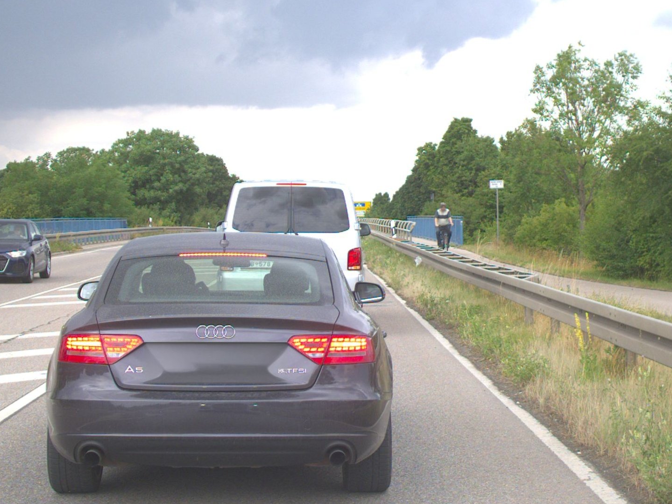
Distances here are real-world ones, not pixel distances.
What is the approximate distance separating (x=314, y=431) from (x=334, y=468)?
0.75ft

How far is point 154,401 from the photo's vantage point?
7584mm

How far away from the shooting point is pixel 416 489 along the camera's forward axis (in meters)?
8.94

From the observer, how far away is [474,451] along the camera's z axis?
1032cm

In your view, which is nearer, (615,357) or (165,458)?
(165,458)

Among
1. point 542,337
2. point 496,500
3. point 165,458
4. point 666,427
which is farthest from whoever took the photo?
point 542,337

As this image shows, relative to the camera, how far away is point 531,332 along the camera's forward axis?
1722 centimetres

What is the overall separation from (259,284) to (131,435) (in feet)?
3.10

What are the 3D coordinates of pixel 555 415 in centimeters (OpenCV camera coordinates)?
(164, 121, 1197)

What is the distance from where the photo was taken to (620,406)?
11088mm

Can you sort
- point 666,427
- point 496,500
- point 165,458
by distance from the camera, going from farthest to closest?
point 666,427 > point 496,500 > point 165,458

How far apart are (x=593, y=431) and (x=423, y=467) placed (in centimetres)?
149

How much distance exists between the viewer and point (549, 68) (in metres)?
46.4

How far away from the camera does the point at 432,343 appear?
62.4 ft

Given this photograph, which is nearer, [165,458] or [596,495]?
[165,458]

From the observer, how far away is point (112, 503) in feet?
25.8

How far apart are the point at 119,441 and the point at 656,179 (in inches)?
1255

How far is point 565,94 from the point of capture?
1814 inches

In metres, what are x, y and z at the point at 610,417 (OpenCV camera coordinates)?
(1.85, 1.11, 10.81)

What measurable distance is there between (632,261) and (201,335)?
31.5 meters

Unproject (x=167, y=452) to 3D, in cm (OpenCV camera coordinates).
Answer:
(-80, 95, 762)

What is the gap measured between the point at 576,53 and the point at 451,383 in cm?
3377
